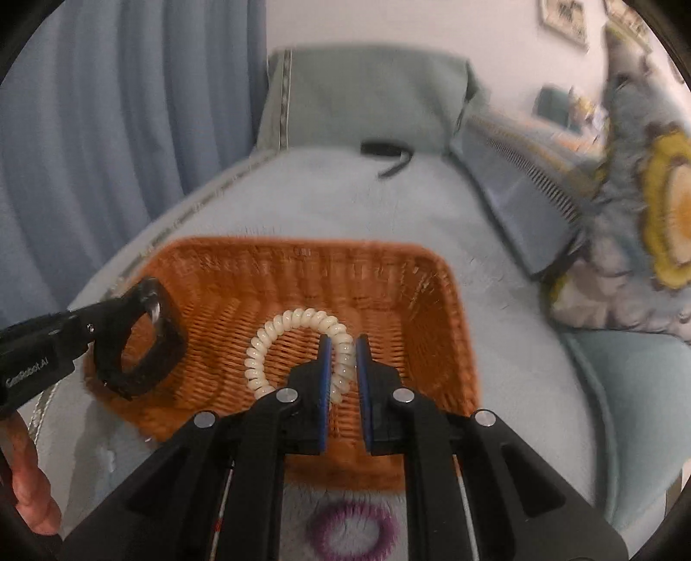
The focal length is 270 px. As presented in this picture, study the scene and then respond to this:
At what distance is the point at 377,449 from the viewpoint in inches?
2.46

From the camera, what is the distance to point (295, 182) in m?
0.566

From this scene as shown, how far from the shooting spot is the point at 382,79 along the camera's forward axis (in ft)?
2.466

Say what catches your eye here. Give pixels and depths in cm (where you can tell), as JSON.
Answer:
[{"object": "cream coil bracelet", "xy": [272, 335]}, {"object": "purple hair tie", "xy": [352, 533]}, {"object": "bedspread", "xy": [302, 203], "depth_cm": 46.7}]

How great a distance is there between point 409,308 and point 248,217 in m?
0.322

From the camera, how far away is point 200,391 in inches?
7.01

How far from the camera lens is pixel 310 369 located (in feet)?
0.306

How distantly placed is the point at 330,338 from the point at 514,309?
0.873 ft

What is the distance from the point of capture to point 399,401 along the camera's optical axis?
7.1 centimetres

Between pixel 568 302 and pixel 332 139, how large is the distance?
903 mm

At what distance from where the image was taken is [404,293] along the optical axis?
0.241m

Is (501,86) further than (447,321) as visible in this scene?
Yes

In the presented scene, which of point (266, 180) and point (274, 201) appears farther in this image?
point (266, 180)

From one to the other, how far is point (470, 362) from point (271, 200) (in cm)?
45.1

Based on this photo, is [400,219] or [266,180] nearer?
[400,219]

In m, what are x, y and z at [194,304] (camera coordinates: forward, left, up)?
(0.250, 0.159, -0.027)

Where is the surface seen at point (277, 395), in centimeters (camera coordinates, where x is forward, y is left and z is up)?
(7.5, 2.1, -3.6)

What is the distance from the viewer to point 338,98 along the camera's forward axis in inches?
31.78
